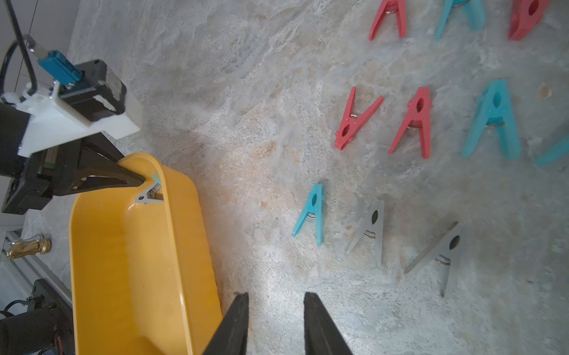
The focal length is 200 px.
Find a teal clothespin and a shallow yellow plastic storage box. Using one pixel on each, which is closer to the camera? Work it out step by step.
Teal clothespin: pixel (495, 114), depth ≈ 14.7 cm
Shallow yellow plastic storage box: pixel (145, 289), depth ≈ 27.5 cm
Compare the depths: 14.7 < 27.5
Closer: teal clothespin
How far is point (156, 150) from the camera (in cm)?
31.1
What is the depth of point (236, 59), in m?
0.265
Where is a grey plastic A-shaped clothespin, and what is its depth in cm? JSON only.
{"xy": [445, 250], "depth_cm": 15.1}
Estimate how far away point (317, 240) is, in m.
0.190
